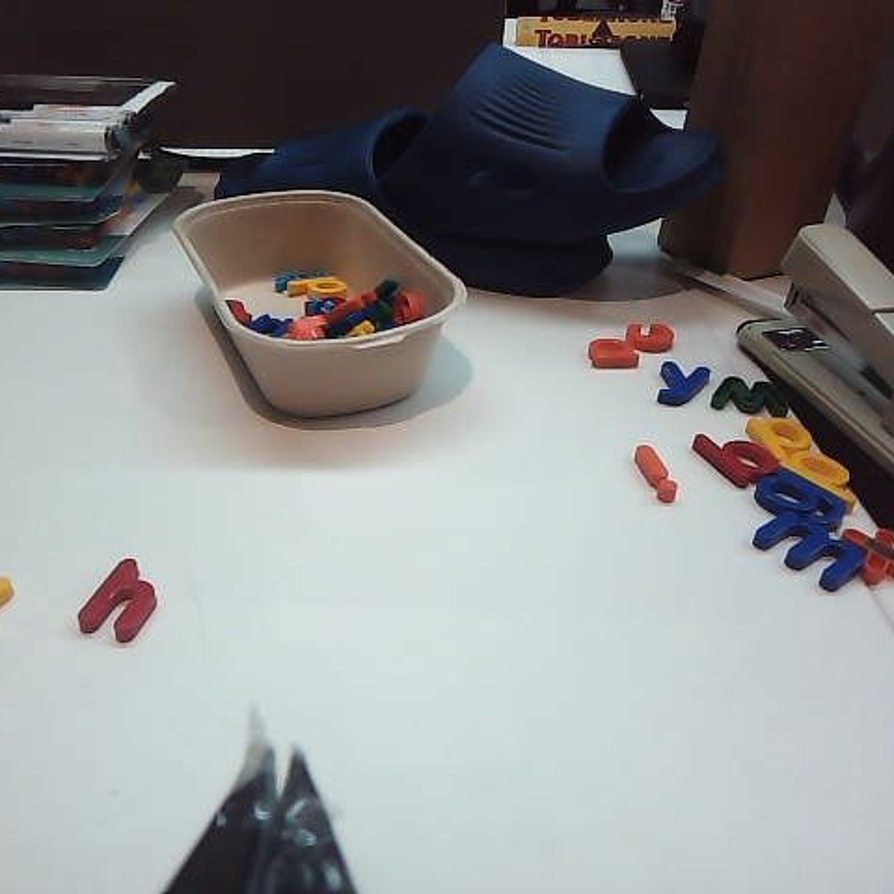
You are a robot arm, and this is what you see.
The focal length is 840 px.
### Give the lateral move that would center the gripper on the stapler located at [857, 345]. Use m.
0.222m right or so.

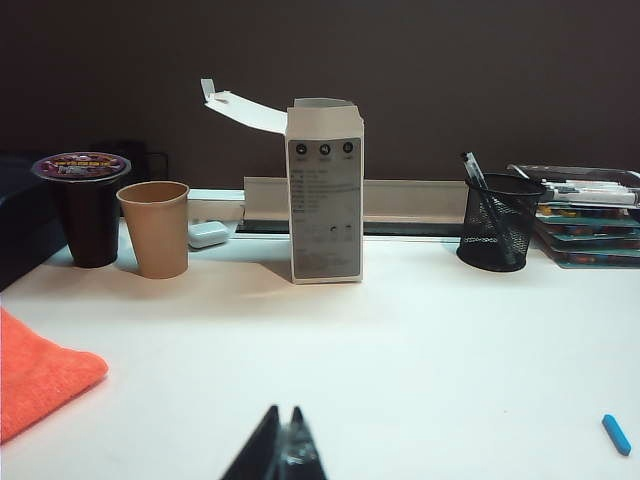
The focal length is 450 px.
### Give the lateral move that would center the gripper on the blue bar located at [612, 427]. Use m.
0.209m right or so.

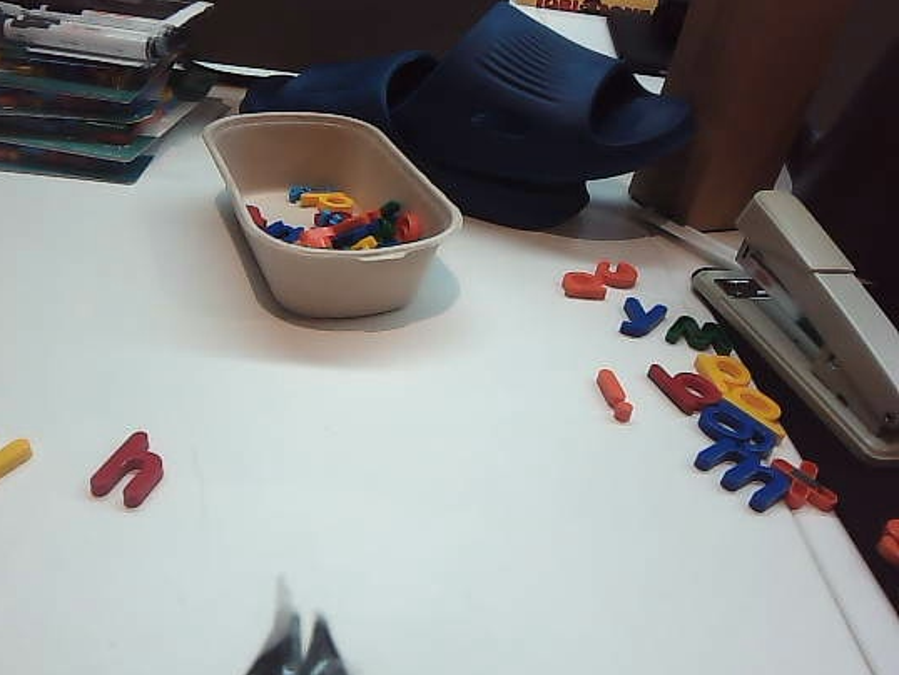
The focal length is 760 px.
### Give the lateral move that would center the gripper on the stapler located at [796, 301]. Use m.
0.216m right or so.

